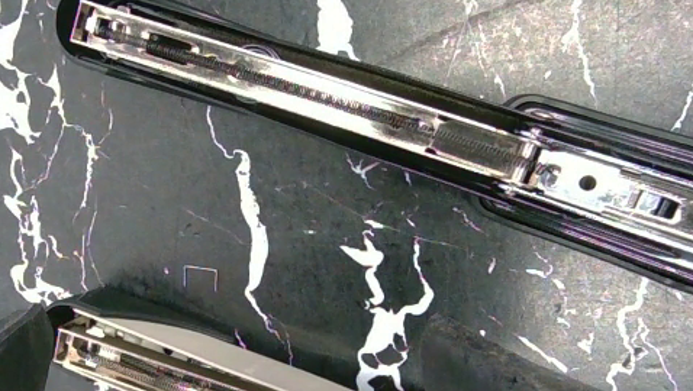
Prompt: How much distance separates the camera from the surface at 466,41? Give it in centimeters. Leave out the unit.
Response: 19.4

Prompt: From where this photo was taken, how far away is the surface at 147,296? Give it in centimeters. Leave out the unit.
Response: 22.2

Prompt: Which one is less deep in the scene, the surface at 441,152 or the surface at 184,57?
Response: surface at 441,152

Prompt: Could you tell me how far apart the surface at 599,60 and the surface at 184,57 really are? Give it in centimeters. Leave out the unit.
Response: 12.3

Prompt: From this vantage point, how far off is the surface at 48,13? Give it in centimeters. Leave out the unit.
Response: 21.3

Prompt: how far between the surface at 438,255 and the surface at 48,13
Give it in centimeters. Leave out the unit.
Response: 15.8

